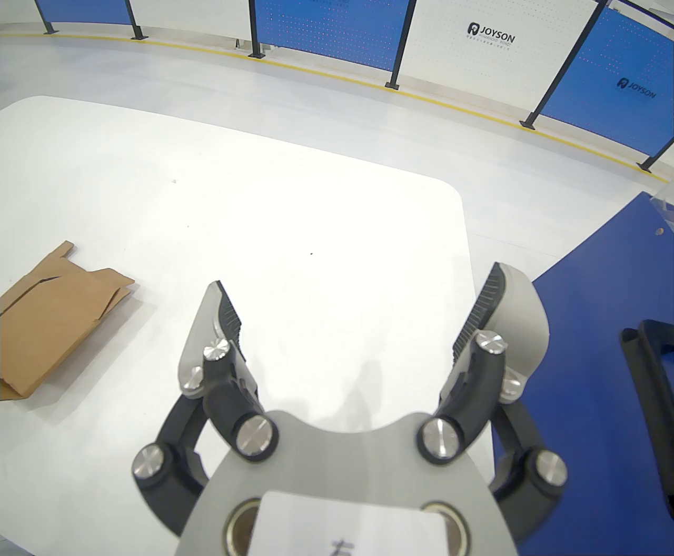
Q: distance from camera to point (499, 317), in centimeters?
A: About 8.4 centimeters
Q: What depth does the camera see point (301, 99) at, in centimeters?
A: About 219.5 centimeters
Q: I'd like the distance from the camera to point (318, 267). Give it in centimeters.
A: About 33.3 centimeters
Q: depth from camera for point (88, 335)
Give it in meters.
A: About 0.237 meters
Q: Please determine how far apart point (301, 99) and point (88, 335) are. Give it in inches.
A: About 98.3 inches
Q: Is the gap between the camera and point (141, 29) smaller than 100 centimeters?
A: No
